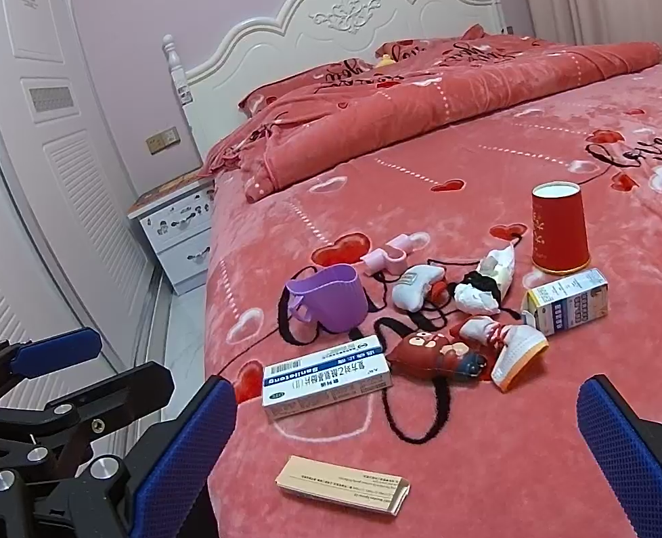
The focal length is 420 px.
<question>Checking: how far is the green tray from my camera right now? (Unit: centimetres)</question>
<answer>not found</answer>
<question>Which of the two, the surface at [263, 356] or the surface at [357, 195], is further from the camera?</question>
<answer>the surface at [357, 195]</answer>
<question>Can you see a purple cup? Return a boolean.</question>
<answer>true</answer>
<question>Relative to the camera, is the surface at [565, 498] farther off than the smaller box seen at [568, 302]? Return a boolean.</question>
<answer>false</answer>
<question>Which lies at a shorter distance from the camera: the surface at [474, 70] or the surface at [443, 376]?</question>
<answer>the surface at [443, 376]</answer>
